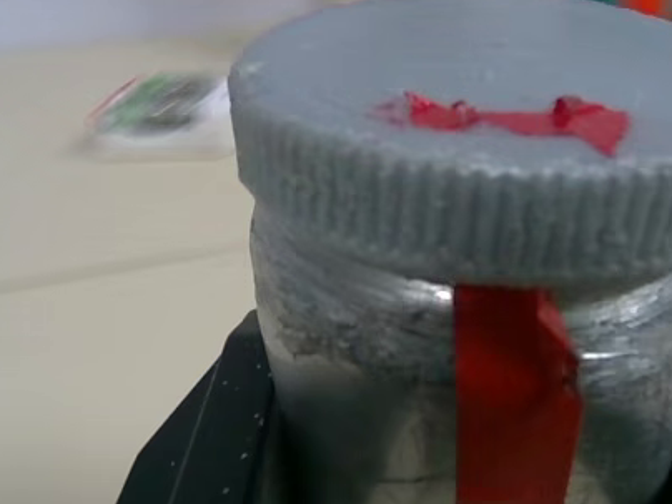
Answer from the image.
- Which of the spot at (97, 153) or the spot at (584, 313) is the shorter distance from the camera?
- The spot at (584, 313).
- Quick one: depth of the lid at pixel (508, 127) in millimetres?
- 53 millimetres.
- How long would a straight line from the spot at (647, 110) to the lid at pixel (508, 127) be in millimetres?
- 13 millimetres.
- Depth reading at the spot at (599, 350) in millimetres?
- 52 millimetres.
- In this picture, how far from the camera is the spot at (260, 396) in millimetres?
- 69 millimetres.
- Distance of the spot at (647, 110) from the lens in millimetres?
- 55 millimetres.
